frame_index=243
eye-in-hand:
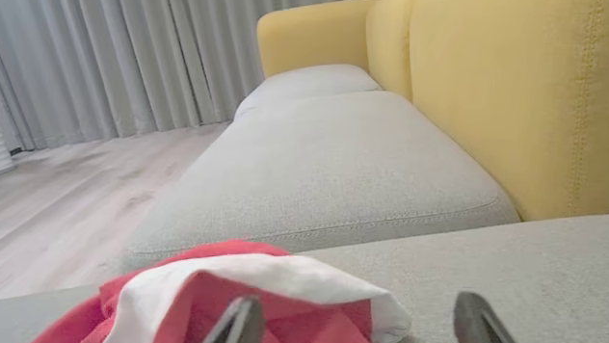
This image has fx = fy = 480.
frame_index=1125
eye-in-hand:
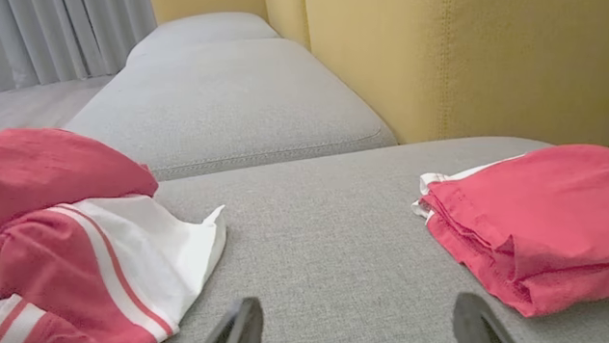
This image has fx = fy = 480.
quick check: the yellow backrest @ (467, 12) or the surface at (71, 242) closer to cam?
surface at (71, 242)
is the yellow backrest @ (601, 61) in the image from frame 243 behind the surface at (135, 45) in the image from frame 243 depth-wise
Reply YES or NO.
NO
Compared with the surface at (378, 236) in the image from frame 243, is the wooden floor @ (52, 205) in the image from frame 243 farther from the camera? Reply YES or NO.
YES
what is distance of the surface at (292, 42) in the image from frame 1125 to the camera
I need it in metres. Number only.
1.50
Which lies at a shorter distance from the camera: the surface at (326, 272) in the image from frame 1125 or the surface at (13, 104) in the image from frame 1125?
surface at (326, 272) in the image from frame 1125
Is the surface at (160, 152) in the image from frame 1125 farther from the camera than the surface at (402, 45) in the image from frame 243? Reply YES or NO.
NO
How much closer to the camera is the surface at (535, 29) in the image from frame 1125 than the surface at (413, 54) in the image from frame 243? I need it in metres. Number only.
0.87
